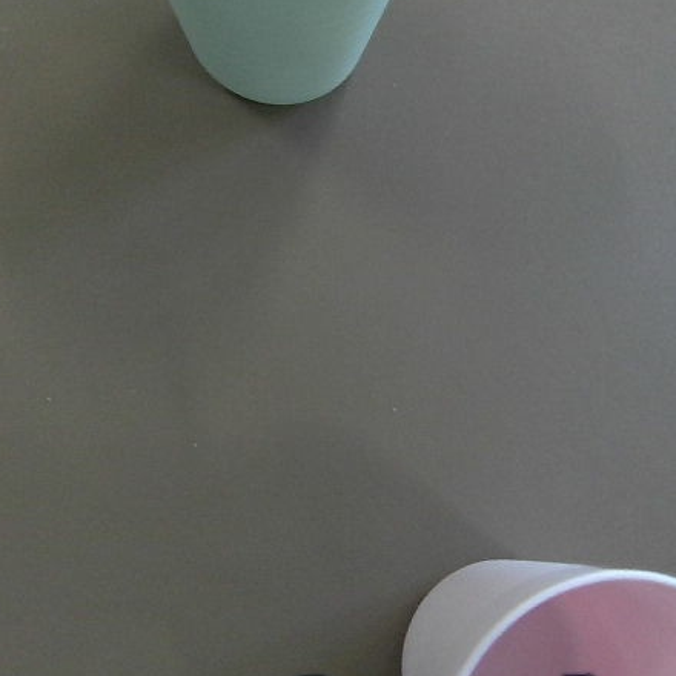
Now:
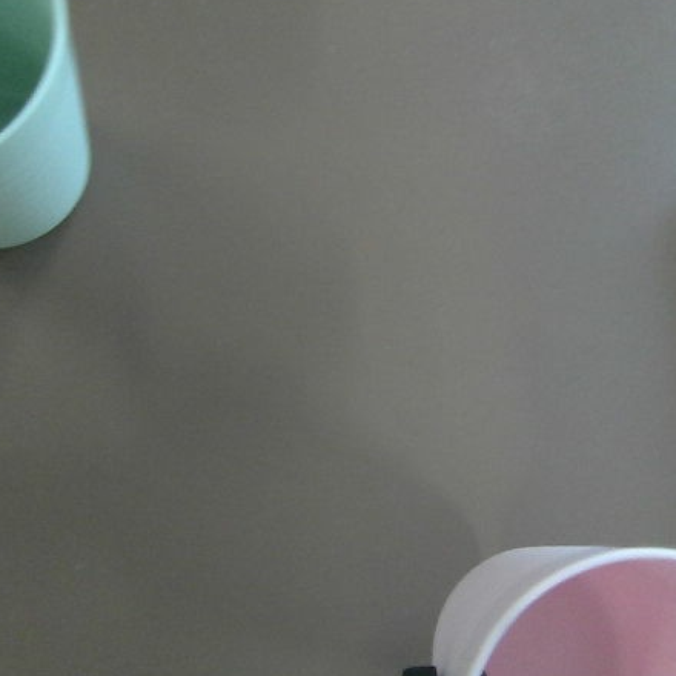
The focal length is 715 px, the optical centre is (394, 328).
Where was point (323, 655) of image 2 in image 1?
out of view
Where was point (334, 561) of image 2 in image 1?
out of view
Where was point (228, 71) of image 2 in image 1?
out of view
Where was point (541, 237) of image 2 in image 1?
out of view
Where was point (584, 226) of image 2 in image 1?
out of view
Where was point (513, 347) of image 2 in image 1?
out of view
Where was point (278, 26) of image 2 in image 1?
out of view
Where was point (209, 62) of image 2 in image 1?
out of view
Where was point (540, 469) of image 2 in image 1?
out of view
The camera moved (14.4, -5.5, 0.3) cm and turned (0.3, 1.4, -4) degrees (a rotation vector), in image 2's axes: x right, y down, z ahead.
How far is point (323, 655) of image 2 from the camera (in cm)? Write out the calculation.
Same point in image 1: out of view, so can't triangulate
Depth by eye ~ 24.1 cm
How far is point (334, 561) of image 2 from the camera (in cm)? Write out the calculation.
Same point in image 1: out of view, so can't triangulate
Depth by eye ~ 24.7 cm
